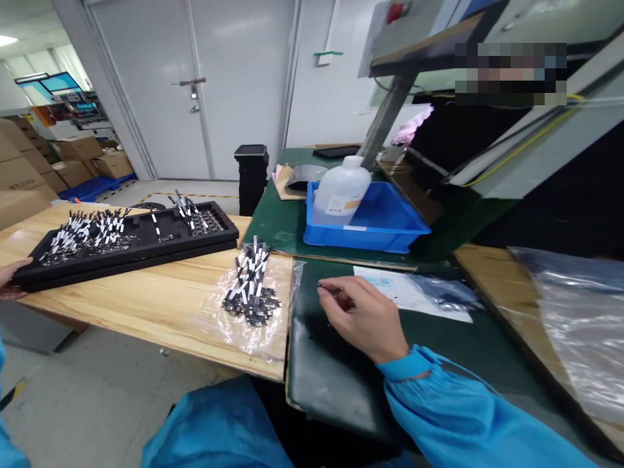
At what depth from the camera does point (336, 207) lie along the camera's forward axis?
1.743 feet

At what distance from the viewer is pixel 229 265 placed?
44.1cm

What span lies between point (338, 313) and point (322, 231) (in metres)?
0.244

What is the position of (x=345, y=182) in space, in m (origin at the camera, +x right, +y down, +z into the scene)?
(0.063, -0.143, 0.499)

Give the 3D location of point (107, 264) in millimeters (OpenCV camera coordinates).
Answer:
(-416, 93, 316)

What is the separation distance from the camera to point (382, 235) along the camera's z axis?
0.521m

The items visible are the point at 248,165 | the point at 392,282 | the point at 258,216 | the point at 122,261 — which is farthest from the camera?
the point at 248,165

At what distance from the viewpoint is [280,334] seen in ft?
1.150

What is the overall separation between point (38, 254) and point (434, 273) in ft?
2.891

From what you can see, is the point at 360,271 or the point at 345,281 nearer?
the point at 345,281

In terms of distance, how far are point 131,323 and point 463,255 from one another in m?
0.678

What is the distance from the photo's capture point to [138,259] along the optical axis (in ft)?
1.164

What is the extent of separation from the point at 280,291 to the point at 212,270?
154 mm

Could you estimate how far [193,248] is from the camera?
1.388ft

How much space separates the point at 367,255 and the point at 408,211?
0.158 m

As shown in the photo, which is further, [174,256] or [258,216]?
[258,216]

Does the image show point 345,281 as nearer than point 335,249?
Yes

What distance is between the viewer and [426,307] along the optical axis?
18.59 inches

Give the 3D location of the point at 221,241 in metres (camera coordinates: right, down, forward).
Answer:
(-0.197, 0.024, 0.450)

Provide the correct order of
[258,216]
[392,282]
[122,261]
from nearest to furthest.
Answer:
[122,261], [392,282], [258,216]

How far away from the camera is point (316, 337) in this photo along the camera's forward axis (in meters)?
0.361

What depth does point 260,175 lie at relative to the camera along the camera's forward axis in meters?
1.163

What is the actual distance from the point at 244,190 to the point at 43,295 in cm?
107.5
